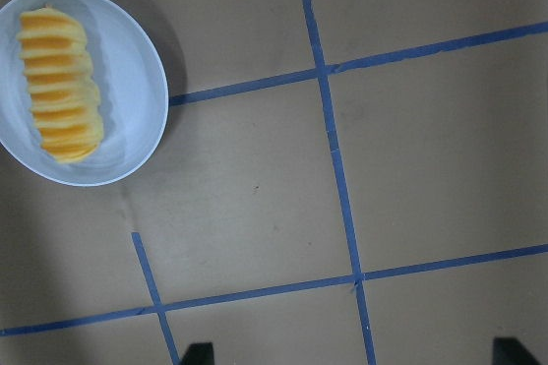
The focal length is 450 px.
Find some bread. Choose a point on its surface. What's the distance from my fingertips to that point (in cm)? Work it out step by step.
Where the fingertips would meet: at (351, 353), depth ≈ 16.0 cm
Bread: at (64, 92), depth ≈ 44.4 cm
Ahead = object depth - fingertip depth = 44.4 - 16.0 = 28.4 cm
Right of the fingertips ≈ -26.2 cm
Down from the fingertips ≈ -14.8 cm
Total distance = √(ahead² + right² + down²) = √(28.4² + (-26.2)² + (-14.8)²) = 41.4 cm
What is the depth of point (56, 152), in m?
0.463
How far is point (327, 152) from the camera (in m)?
0.496
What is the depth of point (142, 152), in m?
0.486
